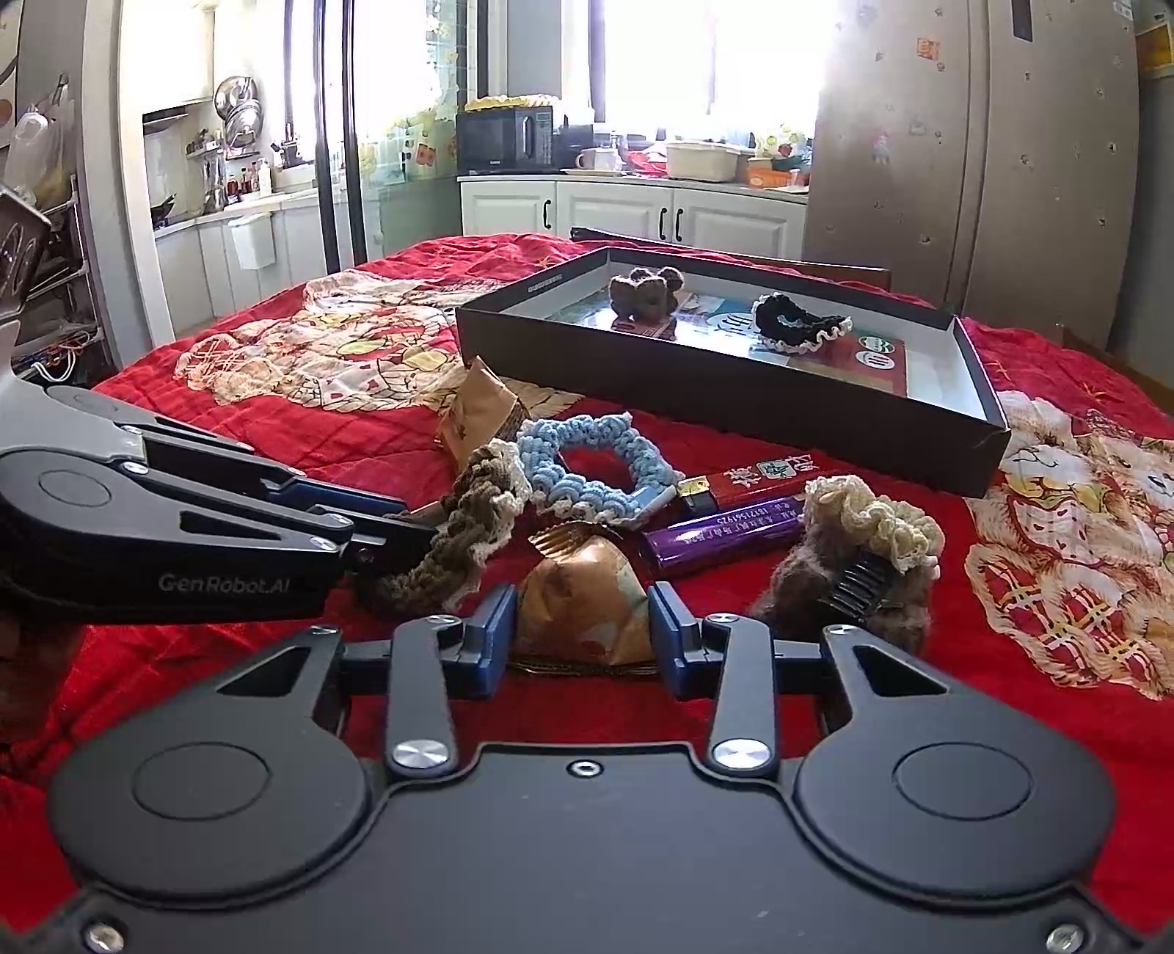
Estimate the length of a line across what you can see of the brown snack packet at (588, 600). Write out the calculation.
Actual span ≈ 3.3 cm
Endpoints: (582, 662), (596, 536)
Span in the image = √((596 − 582)² + (662 − 536)²) = 127 px
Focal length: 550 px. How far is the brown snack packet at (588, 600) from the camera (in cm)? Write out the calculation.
Depth = focal length × actual span ÷ span in the image = 550 × 3.3 ÷ 127 = 14.3 cm
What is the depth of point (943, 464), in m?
0.22
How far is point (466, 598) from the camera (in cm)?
16.3
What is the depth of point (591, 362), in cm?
29.5
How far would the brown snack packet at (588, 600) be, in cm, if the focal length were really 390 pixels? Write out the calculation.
Depth = focal length × actual span ÷ span in the image = 390 × 3.3 ÷ 127 = 10.1 cm
